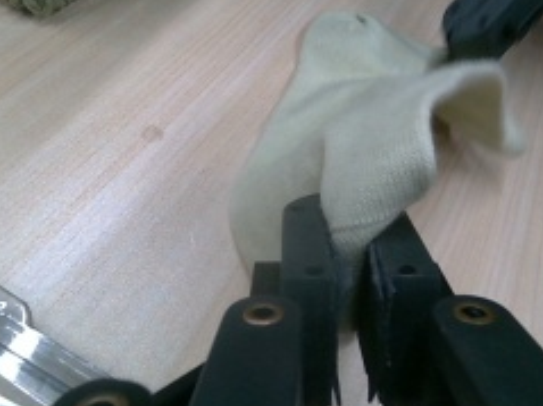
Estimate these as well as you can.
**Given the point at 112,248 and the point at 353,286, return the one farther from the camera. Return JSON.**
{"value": "point at 112,248"}

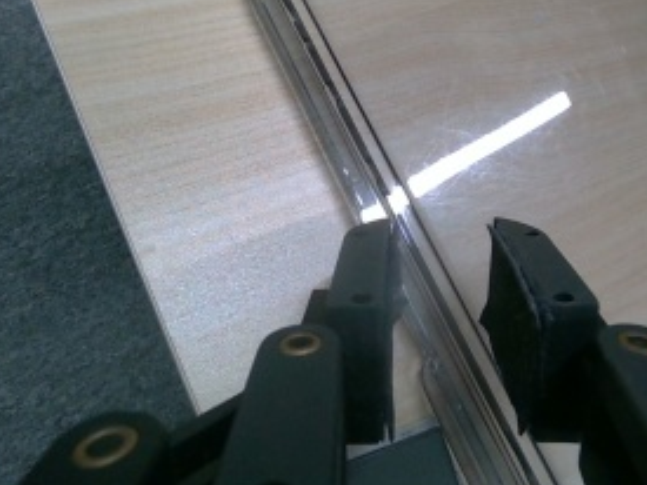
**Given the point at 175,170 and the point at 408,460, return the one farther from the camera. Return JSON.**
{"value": "point at 175,170"}

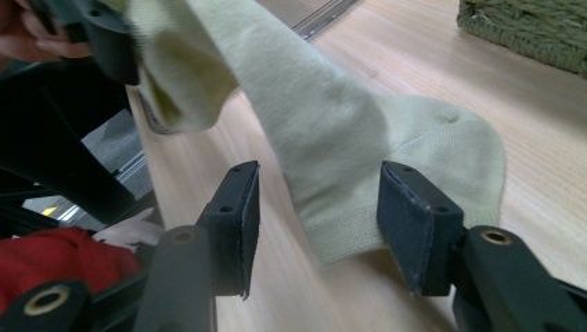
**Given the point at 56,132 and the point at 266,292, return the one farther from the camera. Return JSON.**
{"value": "point at 56,132"}

